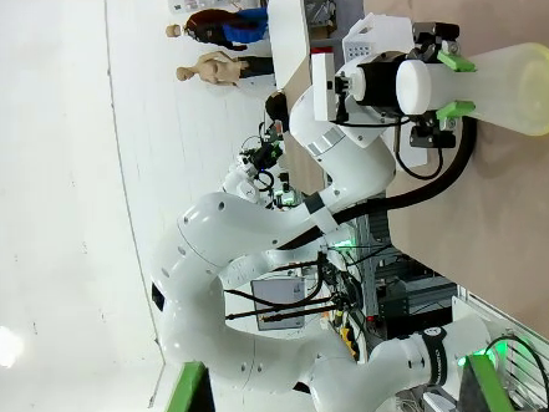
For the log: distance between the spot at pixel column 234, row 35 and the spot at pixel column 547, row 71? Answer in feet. 13.1
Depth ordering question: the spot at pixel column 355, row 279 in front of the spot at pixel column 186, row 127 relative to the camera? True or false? True
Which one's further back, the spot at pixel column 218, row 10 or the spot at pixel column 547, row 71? spot at pixel column 218, row 10
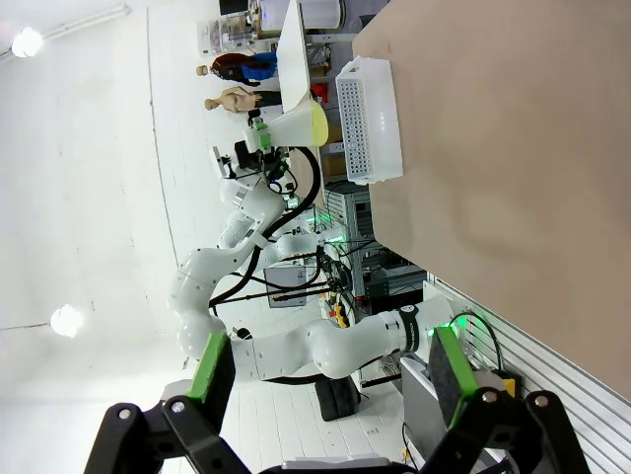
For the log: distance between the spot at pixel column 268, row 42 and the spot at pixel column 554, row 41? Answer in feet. 15.0
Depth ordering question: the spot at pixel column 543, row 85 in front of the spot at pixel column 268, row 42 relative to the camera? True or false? True
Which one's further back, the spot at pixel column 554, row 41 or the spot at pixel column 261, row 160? spot at pixel column 261, row 160
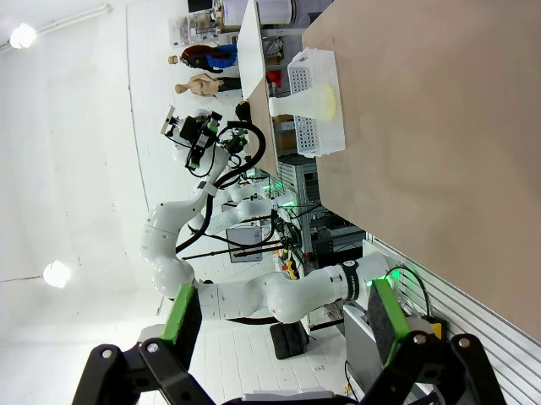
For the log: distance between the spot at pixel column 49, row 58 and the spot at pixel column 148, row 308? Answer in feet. 13.6
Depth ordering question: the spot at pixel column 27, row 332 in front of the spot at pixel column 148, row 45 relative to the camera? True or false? True
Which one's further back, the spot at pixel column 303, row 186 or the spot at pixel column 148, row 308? spot at pixel column 148, row 308
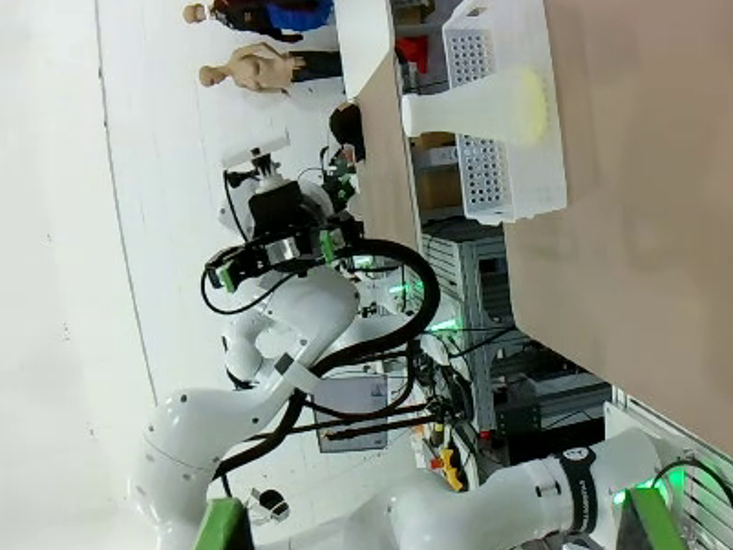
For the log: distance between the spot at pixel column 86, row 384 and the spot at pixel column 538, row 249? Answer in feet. 13.7
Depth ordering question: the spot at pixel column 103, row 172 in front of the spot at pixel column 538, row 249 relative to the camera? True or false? False
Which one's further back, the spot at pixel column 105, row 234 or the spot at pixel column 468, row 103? spot at pixel column 105, row 234
